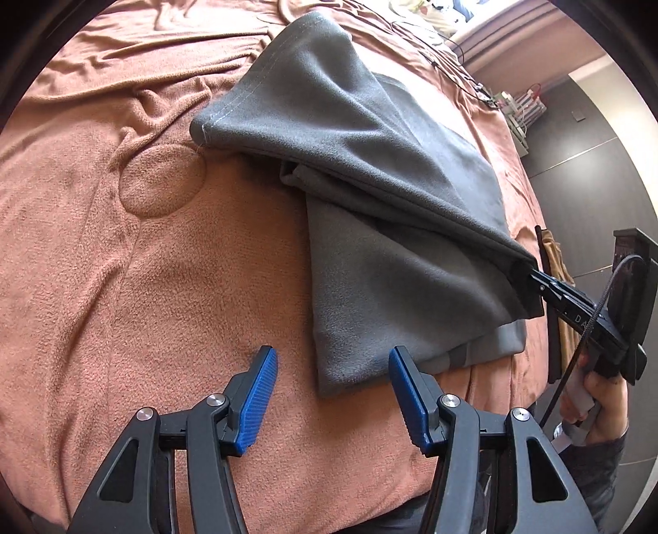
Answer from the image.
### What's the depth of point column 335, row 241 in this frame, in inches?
approx. 5.6 inches

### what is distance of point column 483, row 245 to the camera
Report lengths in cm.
approx. 17.0 centimeters

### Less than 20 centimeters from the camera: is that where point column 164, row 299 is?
yes

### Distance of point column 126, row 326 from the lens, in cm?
approx. 9.9 centimeters

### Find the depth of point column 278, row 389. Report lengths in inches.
approx. 5.1 inches

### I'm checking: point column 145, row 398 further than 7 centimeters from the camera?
yes

